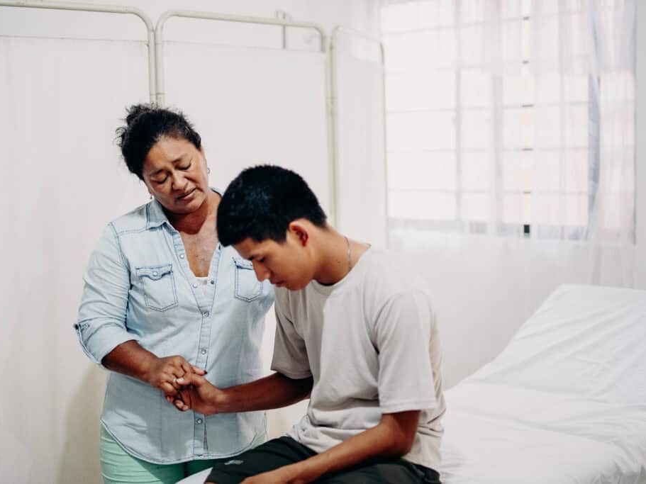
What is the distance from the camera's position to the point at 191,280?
1.87 metres

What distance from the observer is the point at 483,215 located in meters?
3.85

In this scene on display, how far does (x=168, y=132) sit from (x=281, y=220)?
20.2 inches

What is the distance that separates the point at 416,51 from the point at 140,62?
78.3 inches

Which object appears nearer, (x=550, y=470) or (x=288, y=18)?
(x=550, y=470)

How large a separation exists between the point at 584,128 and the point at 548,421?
1.60 m

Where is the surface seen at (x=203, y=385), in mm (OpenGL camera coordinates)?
(-271, -326, -1786)

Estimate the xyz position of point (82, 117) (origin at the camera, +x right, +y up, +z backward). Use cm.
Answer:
(-71, 37, -233)

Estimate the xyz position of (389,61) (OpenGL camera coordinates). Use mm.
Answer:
(355, 963, -4164)

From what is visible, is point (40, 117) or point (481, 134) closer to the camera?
point (40, 117)

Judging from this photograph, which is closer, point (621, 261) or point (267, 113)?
point (267, 113)

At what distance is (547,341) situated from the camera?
2817 mm

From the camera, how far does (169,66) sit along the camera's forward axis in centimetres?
245

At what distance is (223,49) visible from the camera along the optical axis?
2545 millimetres

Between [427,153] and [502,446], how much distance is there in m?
2.19

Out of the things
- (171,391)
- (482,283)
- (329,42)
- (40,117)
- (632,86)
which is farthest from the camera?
(482,283)

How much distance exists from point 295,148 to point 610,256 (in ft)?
5.12

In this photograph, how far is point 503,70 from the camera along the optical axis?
12.0 feet

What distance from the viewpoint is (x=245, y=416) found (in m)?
1.93

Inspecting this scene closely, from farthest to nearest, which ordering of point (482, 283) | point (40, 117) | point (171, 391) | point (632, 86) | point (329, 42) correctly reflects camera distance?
point (482, 283)
point (632, 86)
point (329, 42)
point (40, 117)
point (171, 391)

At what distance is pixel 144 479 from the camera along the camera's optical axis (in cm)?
190

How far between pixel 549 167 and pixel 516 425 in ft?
5.16

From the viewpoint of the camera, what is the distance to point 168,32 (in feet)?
11.6
